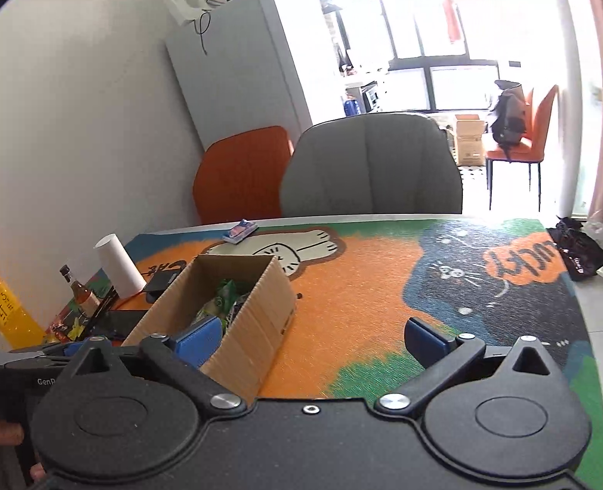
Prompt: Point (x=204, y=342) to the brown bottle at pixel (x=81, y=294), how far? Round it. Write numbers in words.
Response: Sixty-four centimetres

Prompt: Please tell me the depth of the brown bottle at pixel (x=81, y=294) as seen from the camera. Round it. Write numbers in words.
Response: Fifty-two centimetres

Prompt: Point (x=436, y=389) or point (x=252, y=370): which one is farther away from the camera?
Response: Point (x=252, y=370)

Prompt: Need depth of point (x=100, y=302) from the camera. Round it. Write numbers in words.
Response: Sixty centimetres

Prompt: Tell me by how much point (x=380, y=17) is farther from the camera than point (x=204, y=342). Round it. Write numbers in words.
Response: Two hundred seven centimetres

